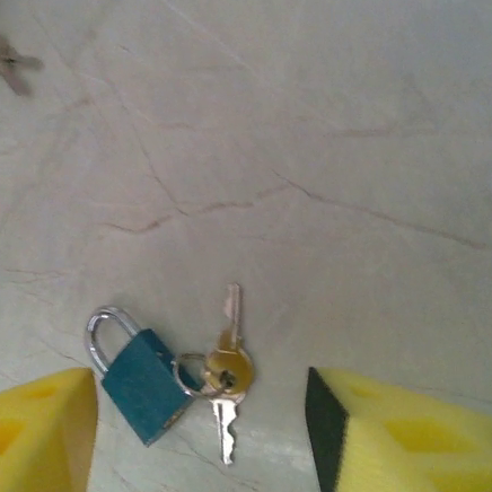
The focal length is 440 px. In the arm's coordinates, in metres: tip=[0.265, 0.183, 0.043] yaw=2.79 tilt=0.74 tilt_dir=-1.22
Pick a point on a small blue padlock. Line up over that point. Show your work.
Small blue padlock: at (141, 385)
Where the gripper would land: (261, 360)
Error right in the picture ≈ -0.032 m
Error up in the picture ≈ -0.009 m
Picture right, in the arm's axes = (cos(yaw), sin(yaw)) = (cos(2.79), sin(2.79)) = (-0.939, 0.344)
Picture up, in the arm's axes = (-sin(yaw), cos(yaw)) = (-0.344, -0.939)
Move = error right × picture right + error up × picture up = -0.032 × (-0.939, 0.344) + (-0.009) × (-0.344, -0.939) = (0.033, -0.003) m
Target = tip + move = (0.265, 0.183) + (0.033, -0.003) = (0.298, 0.180) m
Length of the move = √(0.033² + (-0.003)²) = 0.033 m
Lined up already (within 0.02 m)? 0.033 ≥ 0.02, so no
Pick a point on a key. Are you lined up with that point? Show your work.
Key: at (225, 423)
Where the gripper would land: (261, 360)
Error right in the picture ≈ -0.011 m
Error up in the picture ≈ -0.019 m
Picture right, in the arm's axes = (cos(yaw), sin(yaw)) = (cos(2.79), sin(2.79)) = (-0.939, 0.344)
Picture up, in the arm's axes = (-sin(yaw), cos(yaw)) = (-0.344, -0.939)
Move = error right × picture right + error up × picture up = -0.011 × (-0.939, 0.344) + (-0.019) × (-0.344, -0.939) = (0.017, 0.014) m
Target = tip + move = (0.265, 0.183) + (0.017, 0.014) = (0.282, 0.197) m
Length of the move = √(0.017² + 0.014²) = 0.022 m
Lined up (within 0.02 m)? 0.022 ≥ 0.02, so no
